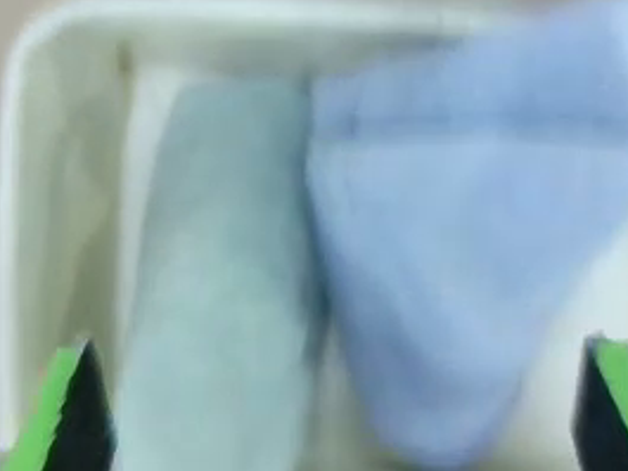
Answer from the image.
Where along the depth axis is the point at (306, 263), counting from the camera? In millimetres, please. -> 333
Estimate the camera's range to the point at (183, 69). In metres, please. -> 0.388
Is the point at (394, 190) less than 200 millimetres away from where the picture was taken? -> No.
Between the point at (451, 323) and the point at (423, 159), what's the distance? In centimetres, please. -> 6.1
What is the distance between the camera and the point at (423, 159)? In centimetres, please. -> 28.0
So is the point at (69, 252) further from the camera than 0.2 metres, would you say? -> Yes.
